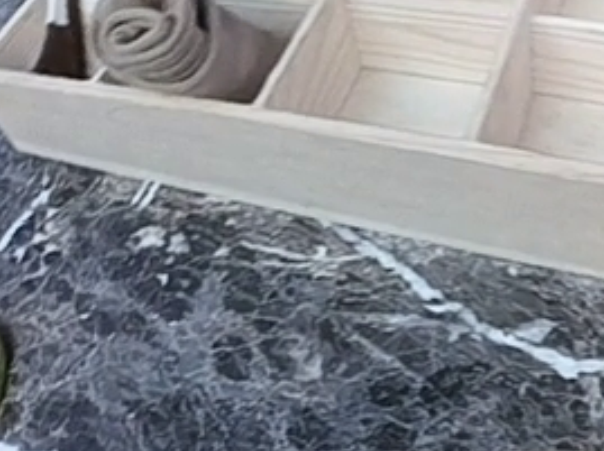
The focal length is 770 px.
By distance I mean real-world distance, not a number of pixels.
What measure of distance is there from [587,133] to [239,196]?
138 mm

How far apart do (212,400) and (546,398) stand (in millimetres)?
111

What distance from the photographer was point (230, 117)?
26.0 centimetres

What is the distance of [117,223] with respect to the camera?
0.32 meters

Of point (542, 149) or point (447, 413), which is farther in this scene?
point (542, 149)

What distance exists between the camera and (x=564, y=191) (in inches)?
8.58

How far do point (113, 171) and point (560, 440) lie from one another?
8.56 inches

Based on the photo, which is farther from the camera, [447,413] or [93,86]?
[93,86]

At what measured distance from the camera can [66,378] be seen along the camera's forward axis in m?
0.28

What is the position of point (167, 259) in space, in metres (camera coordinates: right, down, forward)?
(-0.053, 0.013, 0.300)

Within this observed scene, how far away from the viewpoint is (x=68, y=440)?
264mm

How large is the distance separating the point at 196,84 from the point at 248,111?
0.02 m

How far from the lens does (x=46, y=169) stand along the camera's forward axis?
35.1cm

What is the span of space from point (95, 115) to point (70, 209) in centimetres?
5.3

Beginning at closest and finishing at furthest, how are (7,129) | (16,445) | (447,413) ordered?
(447,413) → (16,445) → (7,129)

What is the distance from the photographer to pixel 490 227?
0.25 metres

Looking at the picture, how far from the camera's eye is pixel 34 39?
0.35 meters

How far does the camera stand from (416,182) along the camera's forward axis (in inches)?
9.70

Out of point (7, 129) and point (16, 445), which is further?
point (7, 129)

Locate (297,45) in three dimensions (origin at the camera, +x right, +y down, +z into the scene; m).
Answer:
(-0.002, -0.065, 0.272)

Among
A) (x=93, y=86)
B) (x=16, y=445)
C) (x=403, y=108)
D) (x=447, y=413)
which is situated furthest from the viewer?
(x=403, y=108)

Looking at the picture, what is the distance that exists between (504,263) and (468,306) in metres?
0.02

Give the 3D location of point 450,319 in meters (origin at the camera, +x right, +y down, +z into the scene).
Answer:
(0.049, 0.032, 0.254)
